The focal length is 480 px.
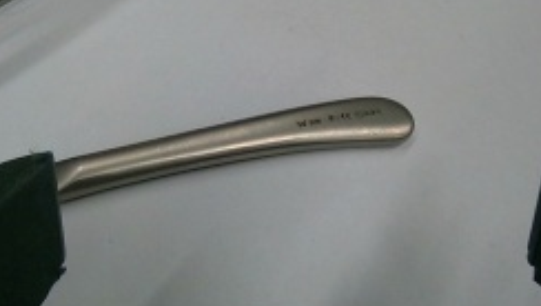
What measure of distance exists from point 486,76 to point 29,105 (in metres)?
0.165

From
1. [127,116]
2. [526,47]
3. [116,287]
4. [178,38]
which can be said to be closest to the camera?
[116,287]

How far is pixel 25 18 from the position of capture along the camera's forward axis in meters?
0.174

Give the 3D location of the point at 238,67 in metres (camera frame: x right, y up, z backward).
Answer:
(-0.012, 0.031, -0.173)

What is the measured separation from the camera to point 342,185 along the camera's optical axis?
15.0 centimetres

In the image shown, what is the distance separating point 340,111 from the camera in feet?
0.520

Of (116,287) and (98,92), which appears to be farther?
(98,92)

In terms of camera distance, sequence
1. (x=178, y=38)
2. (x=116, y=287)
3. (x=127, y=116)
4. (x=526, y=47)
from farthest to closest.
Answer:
(x=526, y=47) > (x=178, y=38) > (x=127, y=116) > (x=116, y=287)

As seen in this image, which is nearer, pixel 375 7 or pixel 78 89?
pixel 78 89

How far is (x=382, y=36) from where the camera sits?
19.1cm

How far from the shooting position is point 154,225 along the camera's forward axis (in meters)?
0.135

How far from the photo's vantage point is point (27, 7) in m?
0.177

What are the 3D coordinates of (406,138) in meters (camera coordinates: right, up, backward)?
(0.045, 0.005, -0.161)

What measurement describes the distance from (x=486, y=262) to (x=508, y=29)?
111mm

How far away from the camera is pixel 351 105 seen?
16.1 cm

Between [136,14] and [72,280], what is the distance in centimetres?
10.5

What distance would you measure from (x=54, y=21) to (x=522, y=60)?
18.2 cm

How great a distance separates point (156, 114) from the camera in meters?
0.157

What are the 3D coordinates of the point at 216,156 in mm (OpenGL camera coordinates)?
(-16, -1, -145)

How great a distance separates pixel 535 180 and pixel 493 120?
2.5 centimetres

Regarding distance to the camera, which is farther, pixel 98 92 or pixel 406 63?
pixel 406 63

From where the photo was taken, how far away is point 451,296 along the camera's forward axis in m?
0.135

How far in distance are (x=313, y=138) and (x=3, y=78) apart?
0.106m
